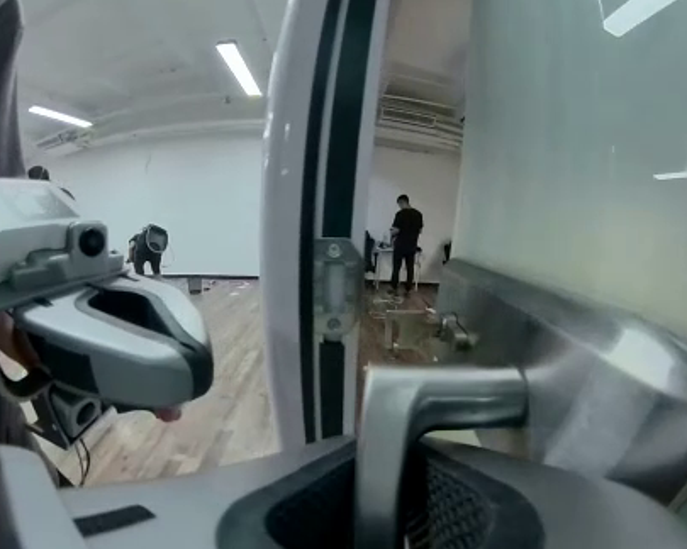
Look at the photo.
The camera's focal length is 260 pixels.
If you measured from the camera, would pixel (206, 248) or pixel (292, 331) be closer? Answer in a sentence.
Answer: Of the two, pixel (206, 248) and pixel (292, 331), the one nearest the camera is pixel (292, 331).
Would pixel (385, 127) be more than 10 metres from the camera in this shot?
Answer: Nope
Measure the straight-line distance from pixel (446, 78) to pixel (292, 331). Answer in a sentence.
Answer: As the crow flies, pixel (446, 78) to pixel (292, 331) is 4.41 metres.
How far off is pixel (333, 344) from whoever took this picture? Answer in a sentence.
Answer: In camera coordinates, pixel (333, 344) has a depth of 0.22 metres.
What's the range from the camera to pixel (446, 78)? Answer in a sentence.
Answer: Pixel (446, 78) lies at roughly 3.14 metres from the camera.
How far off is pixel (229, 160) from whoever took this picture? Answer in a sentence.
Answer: From the lens, pixel (229, 160) is about 4.74 metres away.
